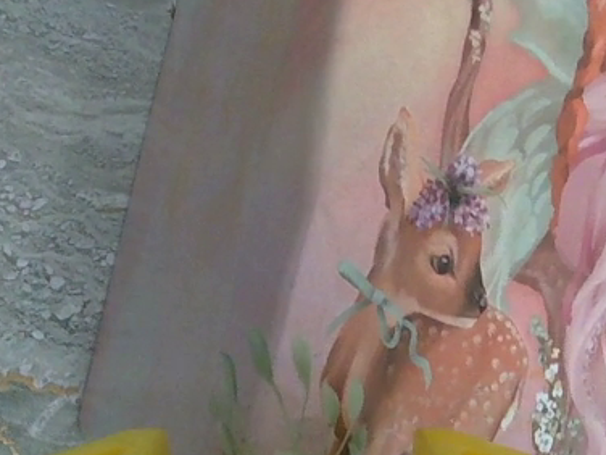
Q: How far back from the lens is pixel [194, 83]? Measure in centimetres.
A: about 13.8 centimetres
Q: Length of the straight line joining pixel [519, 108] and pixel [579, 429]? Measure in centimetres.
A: about 6.8 centimetres
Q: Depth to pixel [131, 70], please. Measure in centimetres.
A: about 16.2 centimetres
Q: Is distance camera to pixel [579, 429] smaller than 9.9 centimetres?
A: no
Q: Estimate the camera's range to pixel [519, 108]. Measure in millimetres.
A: about 114 millimetres
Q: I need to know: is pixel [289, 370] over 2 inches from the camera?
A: yes
